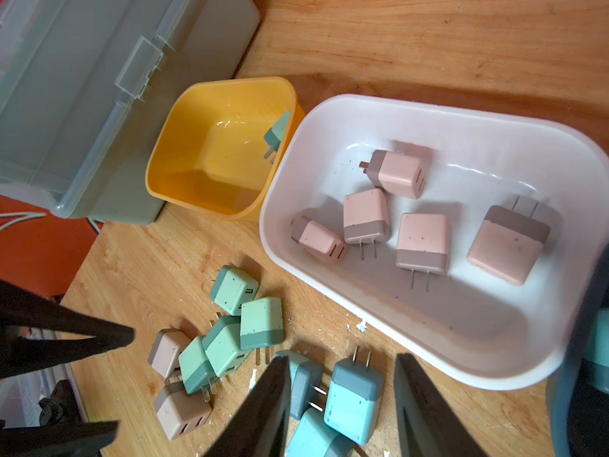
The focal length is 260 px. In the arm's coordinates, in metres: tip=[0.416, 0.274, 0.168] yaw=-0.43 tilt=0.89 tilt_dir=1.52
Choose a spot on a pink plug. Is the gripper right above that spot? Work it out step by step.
Pink plug: pixel (312, 235)
Spot straight below the gripper: (414, 342)
Gap right in the picture ~ -0.081 m
Gap up in the picture ~ 0.087 m
Picture right, in the arm's axes = (cos(yaw), sin(yaw)) = (cos(-0.43), sin(-0.43)) = (0.909, -0.417)
Picture up, in the arm's axes = (-sin(yaw), cos(yaw)) = (0.417, 0.909)
Move = gap right * picture right + gap up * picture up = -0.081 * (0.909, -0.417) + 0.087 * (0.417, 0.909) = (-0.037, 0.113) m
New position = tip + move = (0.416, 0.274) + (-0.037, 0.113) = (0.379, 0.387) m
Distance to move = sqrt((-0.037)**2 + 0.113**2) = 0.119 m
Lined up (within 0.02 m)? 0.119 >= 0.02, so no
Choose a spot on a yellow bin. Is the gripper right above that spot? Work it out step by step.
Yellow bin: pixel (208, 168)
Spot straight below the gripper: (414, 342)
Gap right in the picture ~ -0.306 m
Gap up in the picture ~ 0.230 m
Picture right, in the arm's axes = (cos(yaw), sin(yaw)) = (cos(-0.43), sin(-0.43)) = (0.909, -0.417)
Picture up, in the arm's axes = (-sin(yaw), cos(yaw)) = (0.417, 0.909)
Move = gap right * picture right + gap up * picture up = -0.306 * (0.909, -0.417) + 0.230 * (0.417, 0.909) = (-0.182, 0.337) m
New position = tip + move = (0.416, 0.274) + (-0.182, 0.337) = (0.234, 0.611) m
Distance to move = sqrt((-0.182)**2 + 0.337**2) = 0.383 m
Lined up (within 0.02 m)? 0.383 >= 0.02, so no
